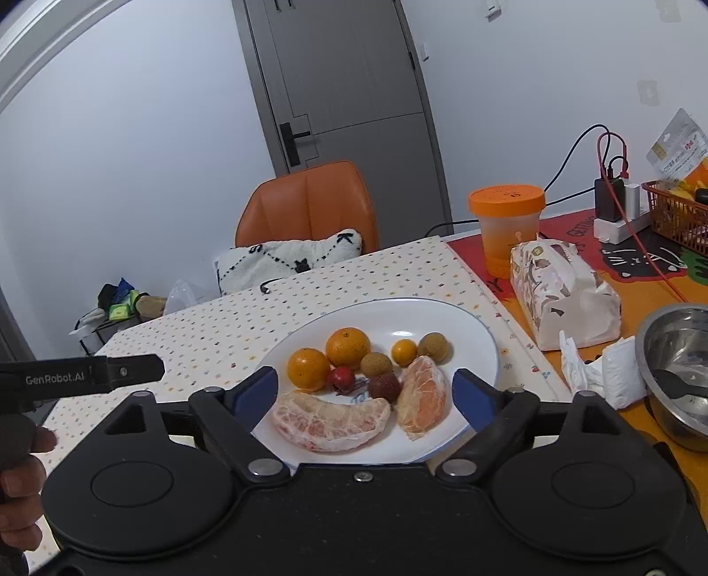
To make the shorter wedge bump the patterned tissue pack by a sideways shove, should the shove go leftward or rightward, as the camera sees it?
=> Rightward
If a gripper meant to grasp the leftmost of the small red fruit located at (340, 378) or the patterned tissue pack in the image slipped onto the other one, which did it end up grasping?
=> The patterned tissue pack
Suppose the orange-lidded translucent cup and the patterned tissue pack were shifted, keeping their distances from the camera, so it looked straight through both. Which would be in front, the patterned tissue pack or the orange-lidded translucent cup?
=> The patterned tissue pack
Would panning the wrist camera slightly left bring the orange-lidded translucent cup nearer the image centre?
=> No
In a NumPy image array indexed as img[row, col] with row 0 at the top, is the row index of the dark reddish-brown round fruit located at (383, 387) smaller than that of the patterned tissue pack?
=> No
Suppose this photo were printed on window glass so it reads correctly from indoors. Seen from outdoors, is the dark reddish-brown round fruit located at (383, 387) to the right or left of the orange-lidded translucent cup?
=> Right
